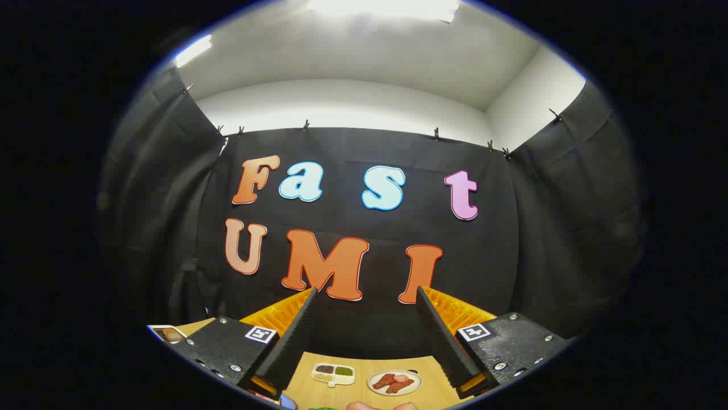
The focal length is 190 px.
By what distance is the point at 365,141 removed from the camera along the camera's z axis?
2.742 feet

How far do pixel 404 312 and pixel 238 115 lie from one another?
2.414 meters

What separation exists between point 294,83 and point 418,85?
1.452m

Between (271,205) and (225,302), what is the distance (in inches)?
31.54

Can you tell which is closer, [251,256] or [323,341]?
[323,341]

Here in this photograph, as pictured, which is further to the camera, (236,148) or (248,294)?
(236,148)

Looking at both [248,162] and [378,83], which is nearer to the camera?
[248,162]

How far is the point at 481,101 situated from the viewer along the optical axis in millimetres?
1651

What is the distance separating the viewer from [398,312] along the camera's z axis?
0.649m

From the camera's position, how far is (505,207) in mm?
714

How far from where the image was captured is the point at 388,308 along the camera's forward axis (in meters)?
0.656

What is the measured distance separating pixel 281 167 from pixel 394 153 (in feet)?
1.861

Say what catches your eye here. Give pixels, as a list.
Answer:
- bench (359, 367)
- divided dish (333, 374)

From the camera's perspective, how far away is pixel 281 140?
915 mm

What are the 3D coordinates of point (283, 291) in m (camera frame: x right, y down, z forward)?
(-0.385, 0.414, 0.712)

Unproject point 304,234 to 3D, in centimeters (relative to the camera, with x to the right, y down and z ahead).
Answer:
(-26.6, 10.5, 74.1)

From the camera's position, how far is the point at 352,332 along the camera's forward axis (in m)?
0.643

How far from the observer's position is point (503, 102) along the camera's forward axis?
1406 millimetres
